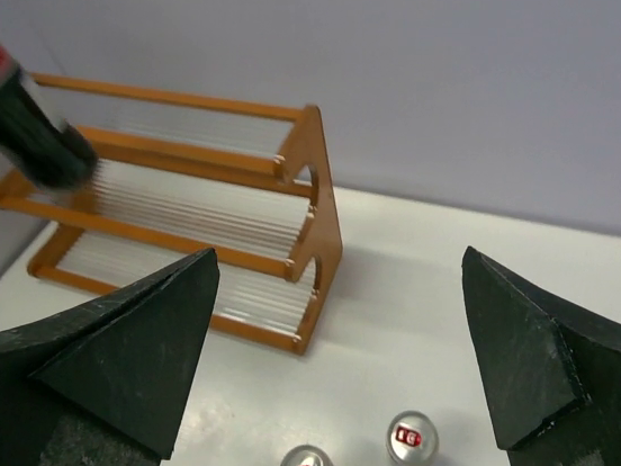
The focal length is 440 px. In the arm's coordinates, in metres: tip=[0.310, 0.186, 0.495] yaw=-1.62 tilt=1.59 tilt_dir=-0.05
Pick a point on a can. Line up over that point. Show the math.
Can: at (413, 438)
Spot straight below the gripper: below the picture
Offset right in the picture: about 0.029 m
Offset up in the picture: about 0.026 m
Picture right, in the arm's axes = (cos(yaw), sin(yaw)) = (cos(-1.62), sin(-1.62)) = (-0.049, -0.999)
Picture up, in the arm's axes = (-sin(yaw), cos(yaw)) = (0.999, -0.049)
Move = offset right * picture right + offset up * picture up = 0.029 * (-0.049, -0.999) + 0.026 * (0.999, -0.049) = (0.025, -0.030) m
Goal = tip + move = (0.310, 0.186) + (0.025, -0.030) = (0.335, 0.156) m
Distance to move = sqrt(0.025^2 + (-0.030)^2) = 0.039 m
Lined up before the move (within 0.02 m)? 0.039 >= 0.02, so no
